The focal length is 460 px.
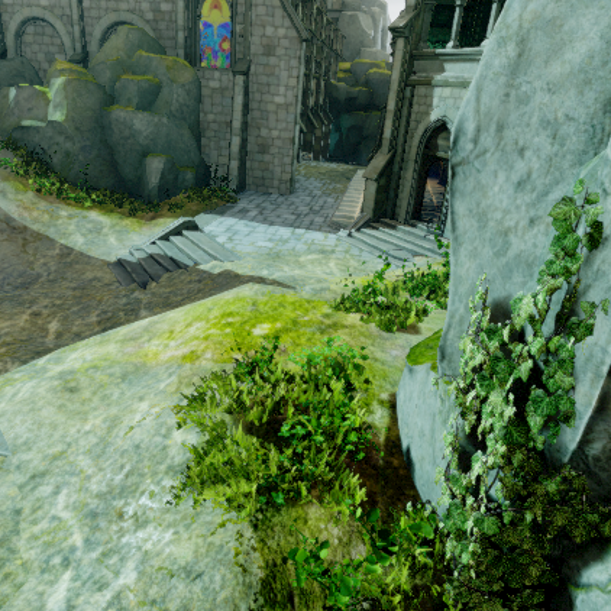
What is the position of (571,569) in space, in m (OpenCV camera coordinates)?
(2.01, 1.99, 3.69)

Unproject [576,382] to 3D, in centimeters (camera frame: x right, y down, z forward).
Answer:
(188, 53, 333)

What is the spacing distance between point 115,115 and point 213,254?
33.3ft

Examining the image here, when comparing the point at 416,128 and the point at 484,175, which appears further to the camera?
the point at 416,128

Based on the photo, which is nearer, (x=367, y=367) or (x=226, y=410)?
(x=226, y=410)

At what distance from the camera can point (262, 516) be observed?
16.3ft

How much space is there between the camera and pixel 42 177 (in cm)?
1995

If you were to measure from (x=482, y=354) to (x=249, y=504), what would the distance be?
9.32ft

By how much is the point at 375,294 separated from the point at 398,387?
328 cm

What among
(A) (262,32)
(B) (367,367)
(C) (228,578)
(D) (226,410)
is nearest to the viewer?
(C) (228,578)

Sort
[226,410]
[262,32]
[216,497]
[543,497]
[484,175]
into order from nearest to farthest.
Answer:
[543,497] → [484,175] → [216,497] → [226,410] → [262,32]

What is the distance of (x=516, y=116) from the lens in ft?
12.6

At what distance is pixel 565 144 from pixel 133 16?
2513cm

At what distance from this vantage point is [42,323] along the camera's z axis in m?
12.1

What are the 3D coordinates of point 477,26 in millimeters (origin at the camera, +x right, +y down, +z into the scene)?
(7625, -12483, 20454)

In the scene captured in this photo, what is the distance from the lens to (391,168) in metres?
18.0

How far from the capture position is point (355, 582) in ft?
14.4

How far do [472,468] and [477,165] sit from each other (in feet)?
8.84

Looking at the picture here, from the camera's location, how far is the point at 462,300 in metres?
4.71

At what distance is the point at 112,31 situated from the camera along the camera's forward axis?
22799 millimetres

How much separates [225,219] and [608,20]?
1717 centimetres

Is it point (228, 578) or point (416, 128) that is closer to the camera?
point (228, 578)

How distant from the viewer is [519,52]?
145 inches
